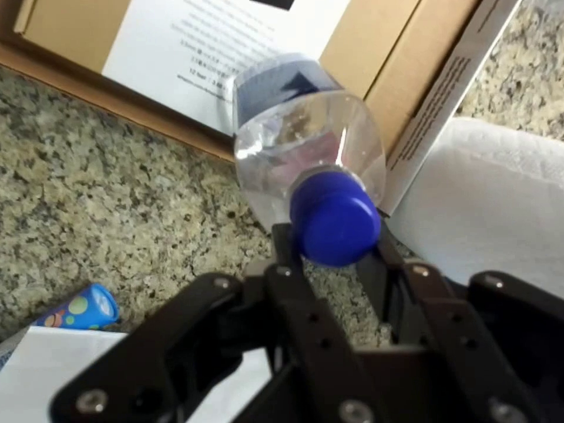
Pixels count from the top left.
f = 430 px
(1) Range to the bottle at x=302, y=134? In m, please. A rough figure will do. Just the number.
Solution: 0.19
(2) Range to the rounded blue cap at x=336, y=217? In m, please. A rough figure will do. Just the number.
Solution: 0.15
(3) Range to the point at x=107, y=153? In m, please. A rough figure will do. Just the number.
Solution: 0.32
(4) Range to the tray at x=108, y=93? In m, please. A rough figure will do. Just the number.
Solution: 0.28
